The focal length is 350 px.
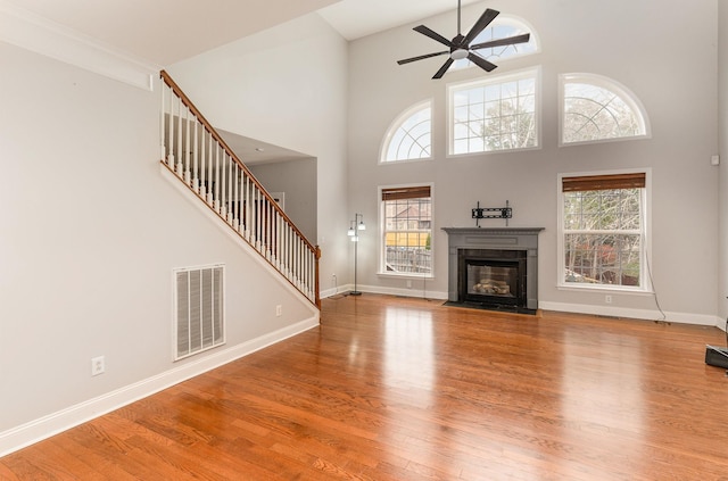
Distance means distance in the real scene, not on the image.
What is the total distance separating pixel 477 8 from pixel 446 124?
206 centimetres

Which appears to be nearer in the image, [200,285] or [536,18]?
[200,285]

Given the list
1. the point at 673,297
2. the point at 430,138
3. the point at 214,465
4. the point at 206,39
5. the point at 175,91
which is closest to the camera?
the point at 214,465

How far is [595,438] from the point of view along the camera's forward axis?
7.38ft

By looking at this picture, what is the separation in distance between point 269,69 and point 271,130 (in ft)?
2.92

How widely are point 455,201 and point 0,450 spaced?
6.20m

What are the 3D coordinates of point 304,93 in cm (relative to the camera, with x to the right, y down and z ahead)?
(-105, -258, 611)

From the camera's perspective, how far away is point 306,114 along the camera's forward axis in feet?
20.3

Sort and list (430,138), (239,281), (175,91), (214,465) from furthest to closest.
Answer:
(430,138) → (239,281) → (175,91) → (214,465)

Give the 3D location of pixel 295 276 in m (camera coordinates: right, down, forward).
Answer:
(-0.91, 0.48, 4.61)

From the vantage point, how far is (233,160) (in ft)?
12.7

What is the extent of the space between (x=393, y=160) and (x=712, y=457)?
238 inches

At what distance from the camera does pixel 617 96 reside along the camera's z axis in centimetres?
538

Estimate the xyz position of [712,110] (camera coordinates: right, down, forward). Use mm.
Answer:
(4762, -1771, 4750)

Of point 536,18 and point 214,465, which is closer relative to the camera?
point 214,465

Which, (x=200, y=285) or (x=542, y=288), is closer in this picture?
(x=200, y=285)

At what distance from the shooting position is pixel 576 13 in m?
5.51

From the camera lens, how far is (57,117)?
2.38 metres

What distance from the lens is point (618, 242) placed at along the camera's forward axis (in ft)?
17.8

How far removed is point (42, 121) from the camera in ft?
7.55

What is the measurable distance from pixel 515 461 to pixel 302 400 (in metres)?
1.57

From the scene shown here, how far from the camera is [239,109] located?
479 cm

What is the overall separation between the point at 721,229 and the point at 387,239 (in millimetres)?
5036
